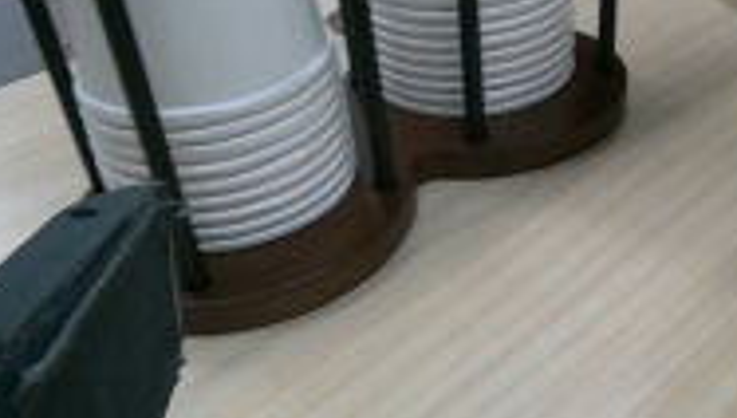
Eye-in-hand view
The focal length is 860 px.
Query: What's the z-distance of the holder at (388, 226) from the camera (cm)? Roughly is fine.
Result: The holder at (388, 226) sits about 24 centimetres away.
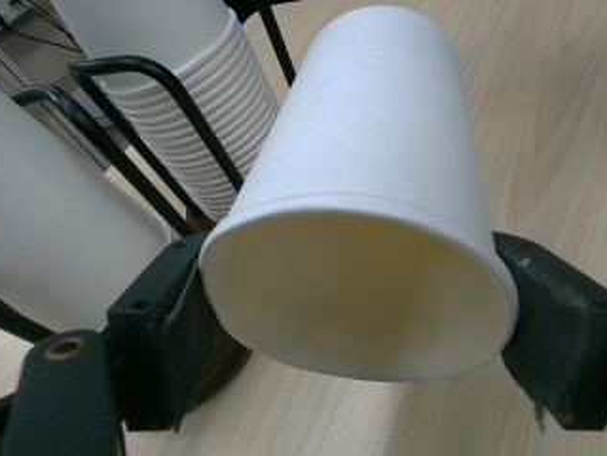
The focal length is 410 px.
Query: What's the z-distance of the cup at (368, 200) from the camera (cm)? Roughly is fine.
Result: The cup at (368, 200) sits about 6 centimetres away.
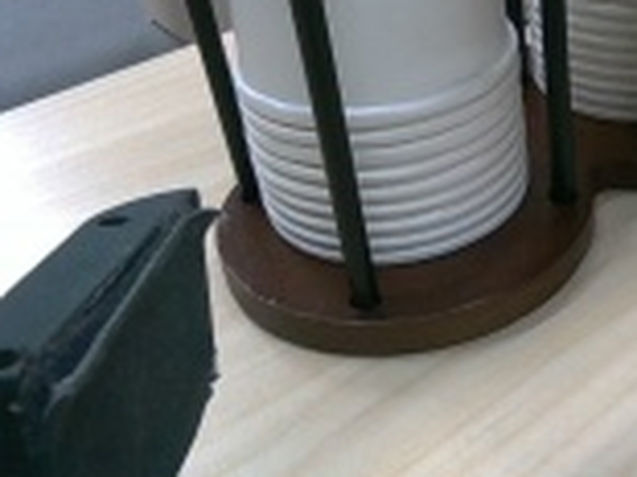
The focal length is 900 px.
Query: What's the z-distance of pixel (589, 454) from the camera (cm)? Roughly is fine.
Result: Pixel (589, 454) sits about 18 centimetres away.
